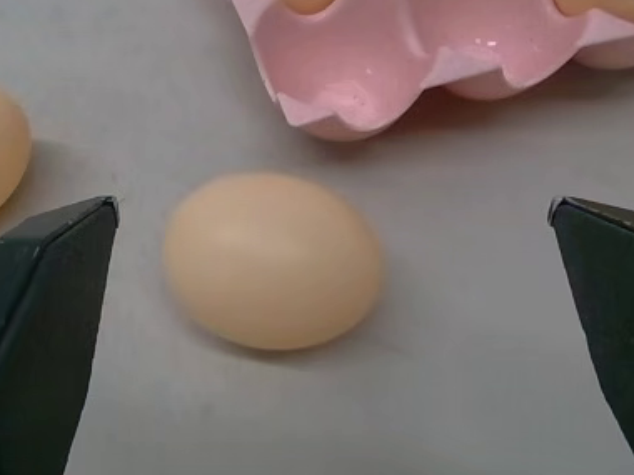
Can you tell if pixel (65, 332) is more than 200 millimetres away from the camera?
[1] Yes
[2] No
2
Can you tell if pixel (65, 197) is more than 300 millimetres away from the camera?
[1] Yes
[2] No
2
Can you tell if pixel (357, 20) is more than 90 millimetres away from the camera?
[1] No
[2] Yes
2
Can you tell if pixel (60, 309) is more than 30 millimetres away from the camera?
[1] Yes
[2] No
1
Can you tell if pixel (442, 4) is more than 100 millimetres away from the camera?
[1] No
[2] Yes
2
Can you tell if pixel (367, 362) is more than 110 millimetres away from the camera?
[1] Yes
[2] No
1
